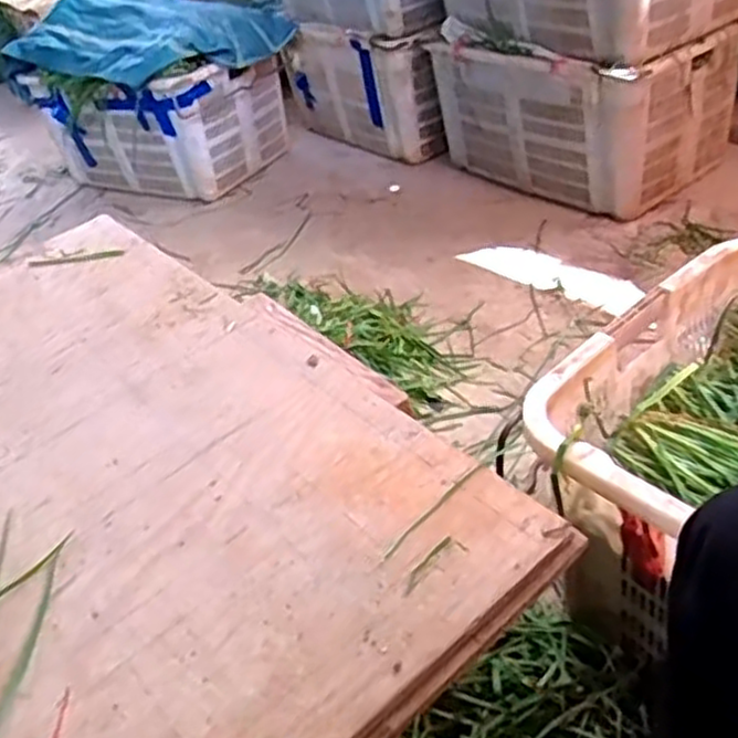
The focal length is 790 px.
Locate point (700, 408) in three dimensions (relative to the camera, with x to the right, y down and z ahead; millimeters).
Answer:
(376, 44, 887)

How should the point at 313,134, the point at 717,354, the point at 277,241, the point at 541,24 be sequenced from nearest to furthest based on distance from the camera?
1. the point at 717,354
2. the point at 541,24
3. the point at 277,241
4. the point at 313,134

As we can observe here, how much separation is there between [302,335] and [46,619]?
1.882ft

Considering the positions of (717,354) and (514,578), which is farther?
(717,354)

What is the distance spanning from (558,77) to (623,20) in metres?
0.173

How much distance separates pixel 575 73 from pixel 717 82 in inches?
12.94

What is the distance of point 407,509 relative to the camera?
0.660m

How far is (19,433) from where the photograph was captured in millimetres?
827

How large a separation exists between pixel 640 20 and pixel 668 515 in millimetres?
1086

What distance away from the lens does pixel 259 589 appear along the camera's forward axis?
628 millimetres

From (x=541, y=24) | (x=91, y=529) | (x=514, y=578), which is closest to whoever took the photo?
(x=514, y=578)

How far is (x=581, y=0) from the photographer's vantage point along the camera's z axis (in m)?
1.401

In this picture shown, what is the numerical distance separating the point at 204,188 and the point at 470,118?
724mm

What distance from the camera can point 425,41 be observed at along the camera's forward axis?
181.2cm

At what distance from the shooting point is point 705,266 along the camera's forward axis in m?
0.935

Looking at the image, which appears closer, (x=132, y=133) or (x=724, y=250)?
(x=724, y=250)

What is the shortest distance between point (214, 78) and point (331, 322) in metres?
0.869

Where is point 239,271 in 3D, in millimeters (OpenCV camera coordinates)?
(-292, -221, 1764)

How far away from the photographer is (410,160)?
2091 millimetres

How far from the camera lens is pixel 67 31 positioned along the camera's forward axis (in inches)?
76.89

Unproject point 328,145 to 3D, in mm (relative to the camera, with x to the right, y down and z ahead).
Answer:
(-116, -646, 2234)

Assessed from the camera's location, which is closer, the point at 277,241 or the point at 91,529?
the point at 91,529

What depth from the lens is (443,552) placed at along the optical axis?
62.3cm
